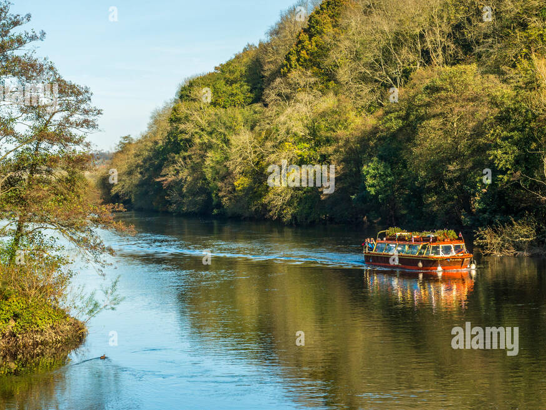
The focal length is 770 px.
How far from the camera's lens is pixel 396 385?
2383cm

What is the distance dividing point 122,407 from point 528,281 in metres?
27.3

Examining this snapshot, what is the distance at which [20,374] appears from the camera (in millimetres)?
25659

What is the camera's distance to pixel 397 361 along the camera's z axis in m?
26.8

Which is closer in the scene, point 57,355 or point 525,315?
point 57,355

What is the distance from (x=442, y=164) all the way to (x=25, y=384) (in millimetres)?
44752

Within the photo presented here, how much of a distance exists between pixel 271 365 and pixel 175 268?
2742 cm

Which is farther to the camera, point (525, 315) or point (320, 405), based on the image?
point (525, 315)

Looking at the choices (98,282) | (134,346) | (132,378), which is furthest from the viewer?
(98,282)

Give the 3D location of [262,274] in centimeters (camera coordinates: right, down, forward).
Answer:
(-66, 455, 5002)

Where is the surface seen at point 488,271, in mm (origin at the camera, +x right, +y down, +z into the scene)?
(13382, 4144, 47158)

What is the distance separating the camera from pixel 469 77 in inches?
2518

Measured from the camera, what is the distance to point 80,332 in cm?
3032

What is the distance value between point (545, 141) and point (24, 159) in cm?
3468

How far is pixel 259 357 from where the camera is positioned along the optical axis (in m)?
28.4

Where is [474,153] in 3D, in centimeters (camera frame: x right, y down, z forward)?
(1552, -394, 5848)

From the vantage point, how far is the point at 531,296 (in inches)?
1496

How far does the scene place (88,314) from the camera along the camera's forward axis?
33.8m

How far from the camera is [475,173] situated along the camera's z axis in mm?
57200

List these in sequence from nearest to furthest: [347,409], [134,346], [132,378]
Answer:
1. [347,409]
2. [132,378]
3. [134,346]

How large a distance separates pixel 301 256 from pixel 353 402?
35969 mm

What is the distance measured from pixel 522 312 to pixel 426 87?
37422mm

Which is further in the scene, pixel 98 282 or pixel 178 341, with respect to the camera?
pixel 98 282
